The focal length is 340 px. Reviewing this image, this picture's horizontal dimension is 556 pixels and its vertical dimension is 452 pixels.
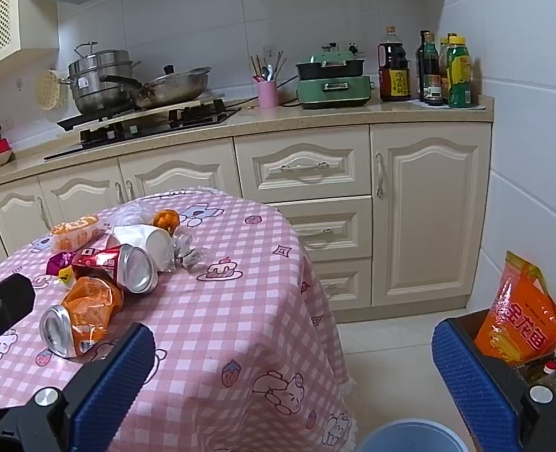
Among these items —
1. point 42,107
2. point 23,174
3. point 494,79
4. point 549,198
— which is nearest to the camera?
point 549,198

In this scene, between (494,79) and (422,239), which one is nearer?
(494,79)

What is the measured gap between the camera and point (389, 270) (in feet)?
3.840

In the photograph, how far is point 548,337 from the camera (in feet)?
2.078

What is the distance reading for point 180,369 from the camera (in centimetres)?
26.6

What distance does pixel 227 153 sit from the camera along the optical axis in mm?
1027

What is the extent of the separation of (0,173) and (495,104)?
205.0 centimetres

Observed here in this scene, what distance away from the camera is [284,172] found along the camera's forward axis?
104.3 centimetres

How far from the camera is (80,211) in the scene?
114.2 centimetres

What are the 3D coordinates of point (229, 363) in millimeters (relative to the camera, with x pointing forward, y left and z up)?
(276, 42, -116)

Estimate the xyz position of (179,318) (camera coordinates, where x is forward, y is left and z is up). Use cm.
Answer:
(33.3, 10.0, -9.3)

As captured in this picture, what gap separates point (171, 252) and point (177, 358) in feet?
0.578

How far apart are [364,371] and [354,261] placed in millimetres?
383

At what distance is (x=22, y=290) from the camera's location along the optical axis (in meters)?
0.117

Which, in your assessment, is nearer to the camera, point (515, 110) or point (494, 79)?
point (515, 110)

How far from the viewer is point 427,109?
95.6 centimetres

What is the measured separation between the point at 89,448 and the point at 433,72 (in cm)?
125.3

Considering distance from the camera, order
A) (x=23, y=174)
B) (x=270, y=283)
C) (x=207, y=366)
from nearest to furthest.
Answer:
(x=207, y=366)
(x=270, y=283)
(x=23, y=174)

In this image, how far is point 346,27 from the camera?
4.320 ft

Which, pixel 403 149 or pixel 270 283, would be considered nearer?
pixel 270 283

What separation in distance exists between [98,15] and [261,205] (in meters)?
1.538

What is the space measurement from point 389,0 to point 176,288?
150.6cm

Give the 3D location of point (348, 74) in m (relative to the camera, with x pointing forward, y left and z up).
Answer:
(1.013, -0.221, 0.485)
